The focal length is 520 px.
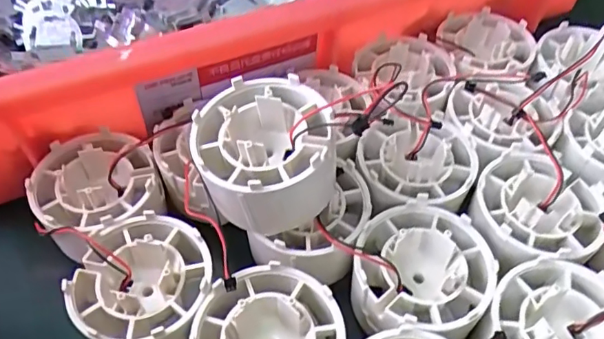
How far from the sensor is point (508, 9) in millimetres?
310

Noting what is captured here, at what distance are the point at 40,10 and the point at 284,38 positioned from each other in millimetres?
169

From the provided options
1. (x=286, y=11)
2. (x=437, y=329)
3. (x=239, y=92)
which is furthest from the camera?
(x=286, y=11)

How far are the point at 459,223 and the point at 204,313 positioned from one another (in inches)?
4.05

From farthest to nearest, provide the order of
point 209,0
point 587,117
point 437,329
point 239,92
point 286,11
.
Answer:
point 209,0 > point 587,117 > point 286,11 > point 239,92 > point 437,329

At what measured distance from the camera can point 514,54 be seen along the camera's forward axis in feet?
0.90

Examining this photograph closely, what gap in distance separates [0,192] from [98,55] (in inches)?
3.59

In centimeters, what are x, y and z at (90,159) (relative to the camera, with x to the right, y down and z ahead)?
(-9.2, -0.5, 22.5)

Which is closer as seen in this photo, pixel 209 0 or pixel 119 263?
pixel 119 263

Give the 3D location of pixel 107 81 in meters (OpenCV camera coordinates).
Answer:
(-0.076, -0.034, 0.200)

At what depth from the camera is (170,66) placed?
8.19 inches

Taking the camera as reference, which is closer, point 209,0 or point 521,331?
point 521,331

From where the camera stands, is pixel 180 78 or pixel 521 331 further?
pixel 180 78

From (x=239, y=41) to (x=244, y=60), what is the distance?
0.02 meters

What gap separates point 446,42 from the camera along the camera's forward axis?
10.74 inches

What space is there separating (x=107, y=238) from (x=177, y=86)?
7.7cm

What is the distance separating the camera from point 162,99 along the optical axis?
24.3 centimetres

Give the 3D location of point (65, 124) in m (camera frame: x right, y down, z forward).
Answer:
(-0.102, -0.020, 0.221)

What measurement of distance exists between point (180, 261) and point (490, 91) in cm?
16.2

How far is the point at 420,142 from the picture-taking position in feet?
0.78

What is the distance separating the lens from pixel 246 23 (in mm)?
218

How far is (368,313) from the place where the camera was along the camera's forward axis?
0.20 metres

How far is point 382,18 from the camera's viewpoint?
25.1 cm
